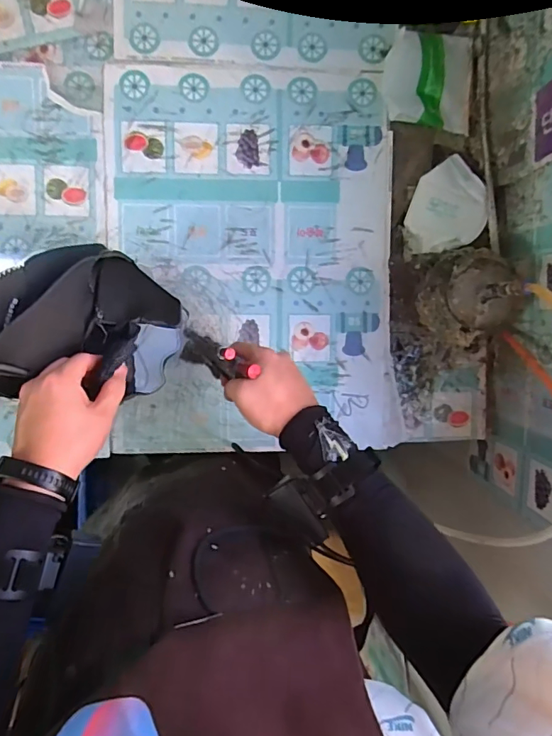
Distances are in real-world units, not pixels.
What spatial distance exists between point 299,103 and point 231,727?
691 mm

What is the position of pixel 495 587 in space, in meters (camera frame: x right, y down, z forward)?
(0.319, 0.319, 0.683)

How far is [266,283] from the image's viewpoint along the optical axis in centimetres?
66.6

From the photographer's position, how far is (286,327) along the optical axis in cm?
67.2

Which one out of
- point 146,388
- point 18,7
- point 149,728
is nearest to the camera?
point 149,728

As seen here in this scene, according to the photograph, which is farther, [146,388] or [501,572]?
[501,572]

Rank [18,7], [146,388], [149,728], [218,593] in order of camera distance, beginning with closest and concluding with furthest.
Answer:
[149,728]
[218,593]
[146,388]
[18,7]

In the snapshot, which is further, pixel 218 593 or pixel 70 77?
pixel 70 77

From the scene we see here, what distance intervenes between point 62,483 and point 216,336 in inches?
12.63

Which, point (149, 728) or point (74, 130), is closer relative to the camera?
point (149, 728)

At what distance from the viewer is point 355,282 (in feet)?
2.206

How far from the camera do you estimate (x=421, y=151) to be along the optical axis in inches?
26.63

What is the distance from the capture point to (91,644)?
37.8 cm

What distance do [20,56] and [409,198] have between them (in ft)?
1.863

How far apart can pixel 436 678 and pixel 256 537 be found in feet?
0.639

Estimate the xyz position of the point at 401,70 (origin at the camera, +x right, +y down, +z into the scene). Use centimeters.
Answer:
(16.8, -39.7, 62.7)

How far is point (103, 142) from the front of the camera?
2.100 feet

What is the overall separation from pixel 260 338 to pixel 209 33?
424mm

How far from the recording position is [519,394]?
0.640 meters

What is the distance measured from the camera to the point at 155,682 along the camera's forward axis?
257 millimetres

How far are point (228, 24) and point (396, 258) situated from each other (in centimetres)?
39.6

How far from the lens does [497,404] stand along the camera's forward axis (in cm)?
69.4

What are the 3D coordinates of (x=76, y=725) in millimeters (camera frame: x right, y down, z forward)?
(-106, 191, 250)
